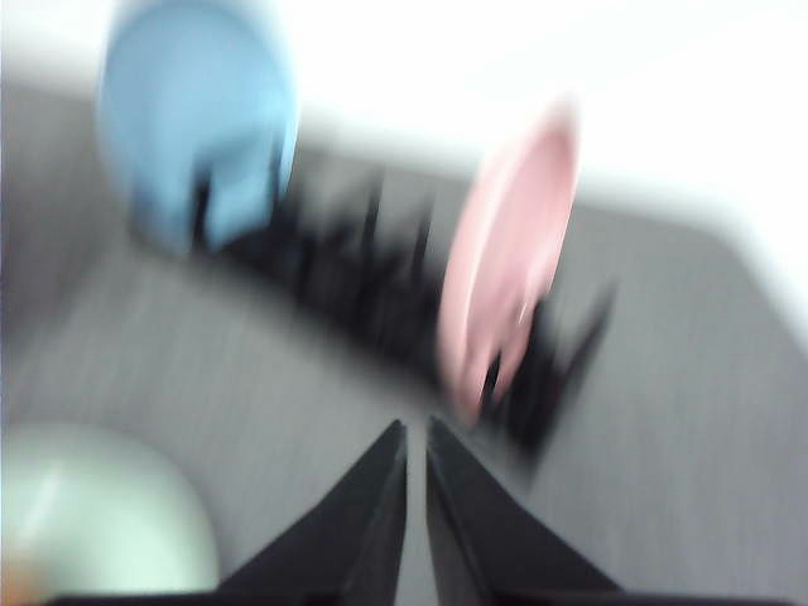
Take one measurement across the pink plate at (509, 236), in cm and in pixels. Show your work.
Actual size: about 19.3 cm
Opposite edges: (459, 413), (543, 120)
Apparent size = sqrt((543 - 459)^2 + (413 - 120)^2) = 305 px
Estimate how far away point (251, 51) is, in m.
0.52
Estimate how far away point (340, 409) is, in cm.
41.2
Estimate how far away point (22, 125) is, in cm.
62.8
